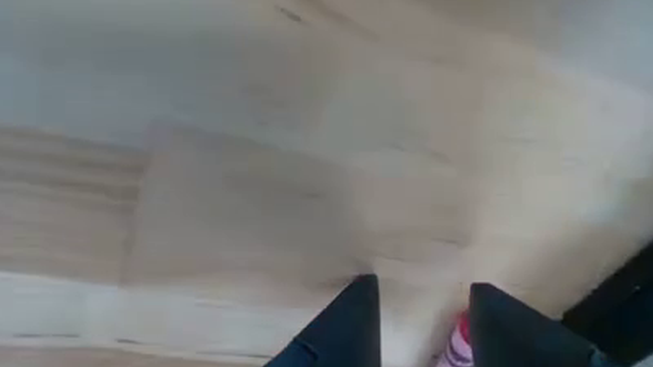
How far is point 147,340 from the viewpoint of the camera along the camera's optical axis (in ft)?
0.402

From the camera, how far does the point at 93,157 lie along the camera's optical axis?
0.084m

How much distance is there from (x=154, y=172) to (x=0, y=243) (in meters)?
0.033

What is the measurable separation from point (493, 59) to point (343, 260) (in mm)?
50

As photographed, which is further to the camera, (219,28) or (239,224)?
(239,224)

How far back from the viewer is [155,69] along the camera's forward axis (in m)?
0.074

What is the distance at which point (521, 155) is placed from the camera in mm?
88

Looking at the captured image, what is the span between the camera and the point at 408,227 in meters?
0.100

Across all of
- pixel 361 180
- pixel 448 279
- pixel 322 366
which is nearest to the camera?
pixel 322 366

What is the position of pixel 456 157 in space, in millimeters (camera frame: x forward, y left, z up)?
(88, -22, 4)

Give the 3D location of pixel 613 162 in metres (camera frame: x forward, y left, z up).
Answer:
(0.090, -0.052, 0.004)

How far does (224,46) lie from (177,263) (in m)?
0.048

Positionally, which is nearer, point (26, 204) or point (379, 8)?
point (379, 8)

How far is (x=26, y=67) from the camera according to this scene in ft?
0.239

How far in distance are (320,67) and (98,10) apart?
0.090ft

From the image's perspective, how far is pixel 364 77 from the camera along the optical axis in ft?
0.249

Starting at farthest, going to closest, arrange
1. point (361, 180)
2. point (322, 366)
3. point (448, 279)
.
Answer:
point (448, 279), point (361, 180), point (322, 366)

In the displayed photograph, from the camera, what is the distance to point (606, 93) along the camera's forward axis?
7.9 cm

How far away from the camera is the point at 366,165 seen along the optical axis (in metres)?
0.088

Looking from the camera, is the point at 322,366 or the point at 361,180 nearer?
the point at 322,366

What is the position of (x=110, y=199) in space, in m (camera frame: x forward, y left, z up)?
(0.091, 0.035, -0.003)

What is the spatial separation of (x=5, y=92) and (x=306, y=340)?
0.052 m
